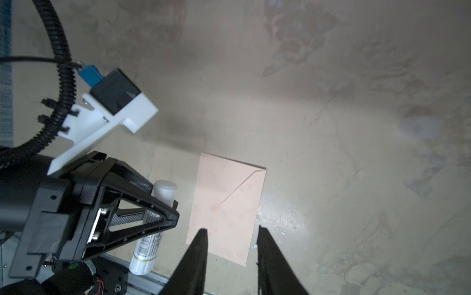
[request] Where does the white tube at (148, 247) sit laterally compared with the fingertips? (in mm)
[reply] For the white tube at (148, 247): 87 mm to the left.
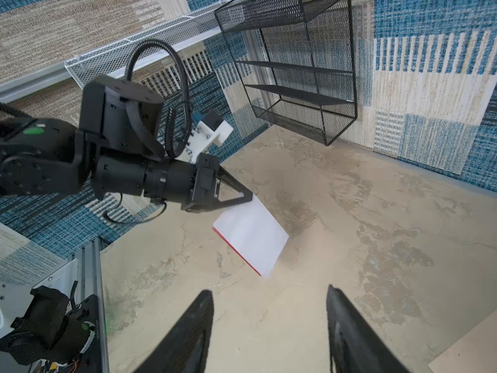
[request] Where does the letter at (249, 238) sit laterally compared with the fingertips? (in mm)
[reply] For the letter at (249, 238): 31 mm to the left.
